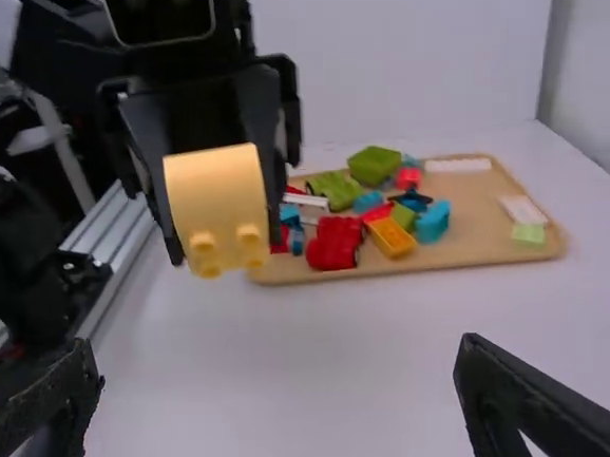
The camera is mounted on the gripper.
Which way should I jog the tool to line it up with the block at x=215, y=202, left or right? left
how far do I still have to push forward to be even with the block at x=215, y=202 5.1 cm
